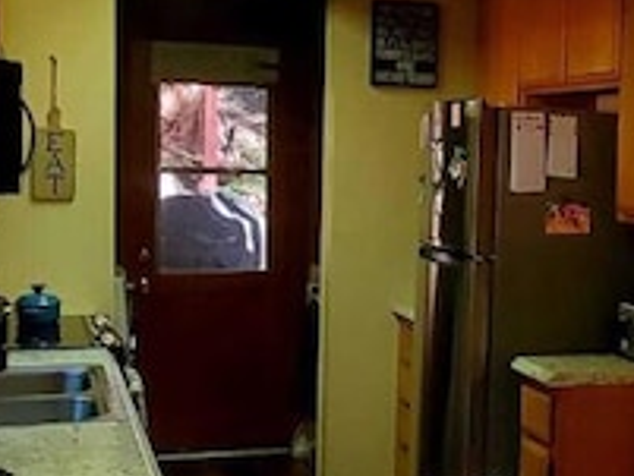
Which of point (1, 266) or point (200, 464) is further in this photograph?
point (200, 464)

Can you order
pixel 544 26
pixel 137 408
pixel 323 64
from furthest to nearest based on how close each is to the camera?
1. pixel 323 64
2. pixel 544 26
3. pixel 137 408

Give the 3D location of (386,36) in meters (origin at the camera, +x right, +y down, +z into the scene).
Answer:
(0.30, -0.87, 5.59)

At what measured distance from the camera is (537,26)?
5003 millimetres

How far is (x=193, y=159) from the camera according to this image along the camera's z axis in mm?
6633

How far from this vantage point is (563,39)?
186 inches

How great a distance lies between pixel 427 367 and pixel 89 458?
225 centimetres

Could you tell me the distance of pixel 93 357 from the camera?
418 cm

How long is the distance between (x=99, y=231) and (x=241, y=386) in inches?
64.8

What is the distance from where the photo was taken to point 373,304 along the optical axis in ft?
18.8

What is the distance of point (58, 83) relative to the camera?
5299mm

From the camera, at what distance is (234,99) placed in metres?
6.68

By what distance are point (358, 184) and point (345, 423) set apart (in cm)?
105

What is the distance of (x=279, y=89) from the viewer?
6.70m

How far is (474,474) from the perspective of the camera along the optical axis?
4454 millimetres

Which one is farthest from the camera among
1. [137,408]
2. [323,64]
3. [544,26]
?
[323,64]

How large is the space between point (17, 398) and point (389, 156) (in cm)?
230

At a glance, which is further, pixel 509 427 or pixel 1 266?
pixel 1 266

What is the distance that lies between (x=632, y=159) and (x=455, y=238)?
748 millimetres

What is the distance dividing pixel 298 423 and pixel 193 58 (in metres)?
1.92

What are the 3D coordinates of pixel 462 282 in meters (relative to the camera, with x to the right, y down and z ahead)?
(0.51, 0.16, 4.53)

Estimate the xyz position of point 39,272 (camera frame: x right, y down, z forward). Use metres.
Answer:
(-1.05, 0.13, 5.33)
